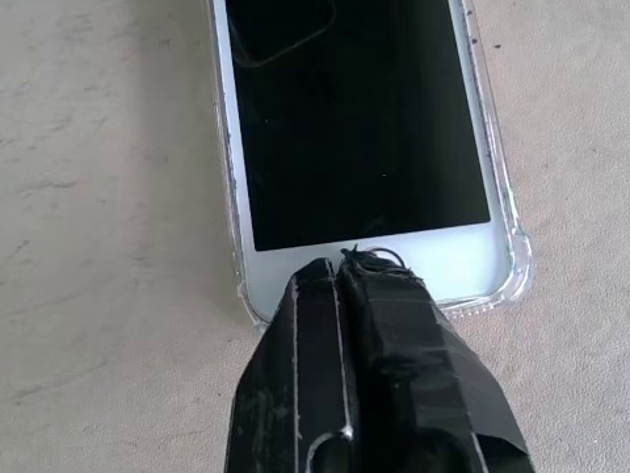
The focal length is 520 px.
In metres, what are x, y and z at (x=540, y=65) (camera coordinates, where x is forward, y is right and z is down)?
(0.115, 0.049, -0.037)

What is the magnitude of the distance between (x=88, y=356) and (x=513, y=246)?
0.090 meters

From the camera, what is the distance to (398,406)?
0.190ft

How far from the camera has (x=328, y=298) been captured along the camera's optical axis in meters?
0.079

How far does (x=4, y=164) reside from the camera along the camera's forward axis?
0.116 meters

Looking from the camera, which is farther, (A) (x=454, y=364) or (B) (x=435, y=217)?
(B) (x=435, y=217)

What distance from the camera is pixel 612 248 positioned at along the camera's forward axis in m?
0.108

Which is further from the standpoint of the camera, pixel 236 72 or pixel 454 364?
pixel 236 72

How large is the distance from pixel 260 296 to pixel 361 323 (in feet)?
0.115

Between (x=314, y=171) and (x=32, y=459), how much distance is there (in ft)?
0.279

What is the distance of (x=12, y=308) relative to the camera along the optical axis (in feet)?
0.364

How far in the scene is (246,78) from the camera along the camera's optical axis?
11.0cm

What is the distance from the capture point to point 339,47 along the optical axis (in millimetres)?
110

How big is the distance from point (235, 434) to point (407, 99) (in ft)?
0.250

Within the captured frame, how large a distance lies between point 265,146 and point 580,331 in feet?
0.241

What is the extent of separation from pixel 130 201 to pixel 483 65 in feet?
0.264

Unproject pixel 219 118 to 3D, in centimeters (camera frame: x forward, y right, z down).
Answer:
(11.2, -2.1, -2.6)

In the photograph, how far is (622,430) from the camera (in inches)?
4.03

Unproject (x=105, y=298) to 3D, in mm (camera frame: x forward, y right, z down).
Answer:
(110, -45, 14)

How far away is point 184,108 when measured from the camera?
11.5cm
